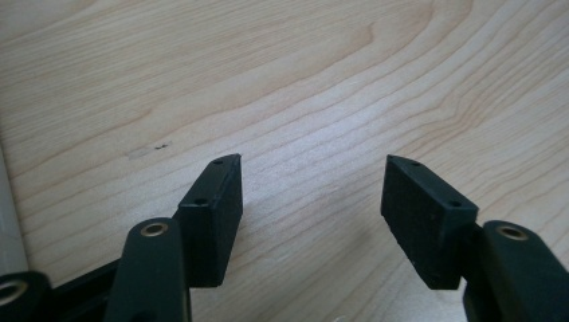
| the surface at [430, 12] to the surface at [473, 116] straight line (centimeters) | 8 |
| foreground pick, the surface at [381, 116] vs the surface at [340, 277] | surface at [340, 277] |
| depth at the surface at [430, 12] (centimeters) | 18 |
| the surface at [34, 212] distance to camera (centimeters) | 11 |
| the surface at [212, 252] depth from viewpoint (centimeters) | 7 |
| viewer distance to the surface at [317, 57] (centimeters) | 16 |
